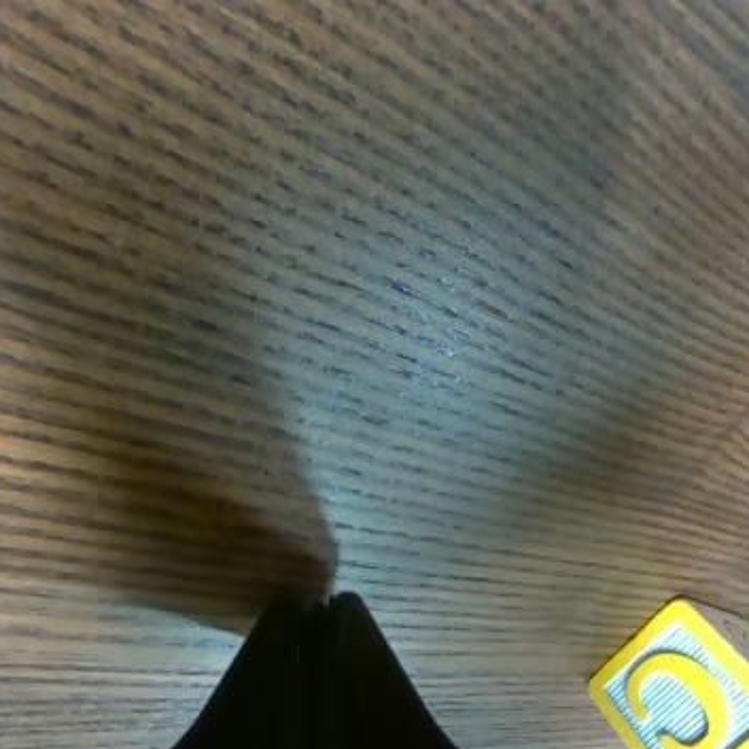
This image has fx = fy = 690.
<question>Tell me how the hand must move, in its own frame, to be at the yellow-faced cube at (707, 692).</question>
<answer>3.0 inches right, 1.6 inches down and 0.9 inches forward.</answer>
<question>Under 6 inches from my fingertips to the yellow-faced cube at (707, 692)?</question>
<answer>Yes.</answer>
